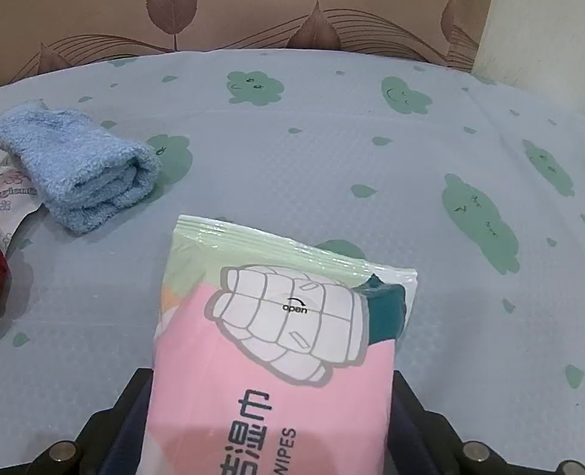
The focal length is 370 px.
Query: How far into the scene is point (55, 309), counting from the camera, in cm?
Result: 13 cm
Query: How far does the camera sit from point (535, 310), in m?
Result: 0.15 m
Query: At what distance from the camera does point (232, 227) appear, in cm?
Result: 14 cm
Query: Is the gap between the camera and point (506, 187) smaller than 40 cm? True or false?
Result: true
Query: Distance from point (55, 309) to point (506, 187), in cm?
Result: 26 cm
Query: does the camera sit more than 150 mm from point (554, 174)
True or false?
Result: true
